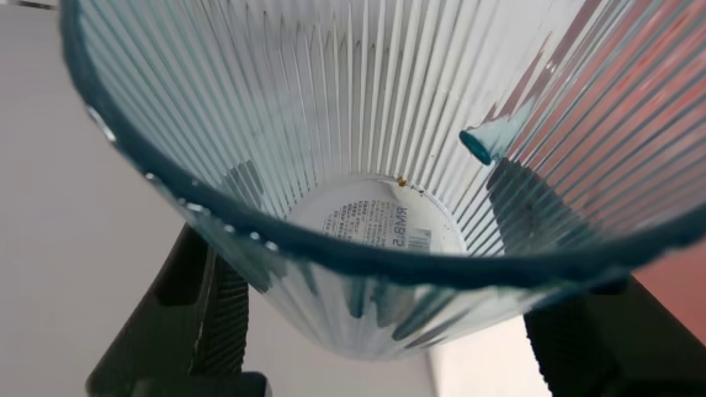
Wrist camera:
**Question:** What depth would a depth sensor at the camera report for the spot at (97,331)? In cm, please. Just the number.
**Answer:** 33.4

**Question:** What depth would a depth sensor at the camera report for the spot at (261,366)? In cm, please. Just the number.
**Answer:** 33.2

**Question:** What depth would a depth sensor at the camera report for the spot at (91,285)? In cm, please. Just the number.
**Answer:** 34.5

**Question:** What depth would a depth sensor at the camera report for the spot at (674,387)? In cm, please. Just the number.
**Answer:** 6.5

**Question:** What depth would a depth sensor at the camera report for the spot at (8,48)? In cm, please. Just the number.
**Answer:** 39.8

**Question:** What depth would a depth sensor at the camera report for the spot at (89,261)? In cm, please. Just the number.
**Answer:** 35.1

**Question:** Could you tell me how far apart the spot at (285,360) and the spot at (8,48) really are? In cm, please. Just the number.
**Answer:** 42.5

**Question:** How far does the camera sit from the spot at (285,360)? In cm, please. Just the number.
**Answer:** 34.1

